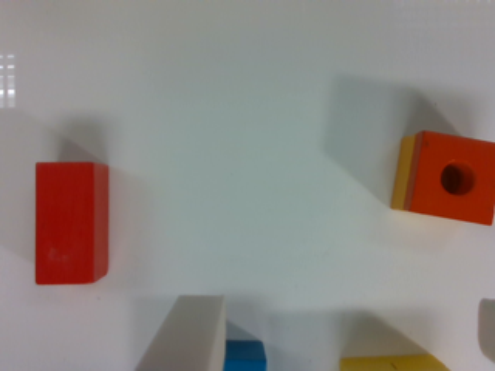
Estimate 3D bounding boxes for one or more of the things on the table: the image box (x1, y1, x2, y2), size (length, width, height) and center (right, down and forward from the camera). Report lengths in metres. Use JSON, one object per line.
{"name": "red rectangular block", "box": [36, 162, 108, 284], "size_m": [0.058, 0.030, 0.027], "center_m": [-0.088, 0.018, 0.246]}
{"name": "yellow block", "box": [391, 136, 416, 210], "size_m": [0.038, 0.003, 0.019], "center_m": [0.081, -0.006, 0.249]}

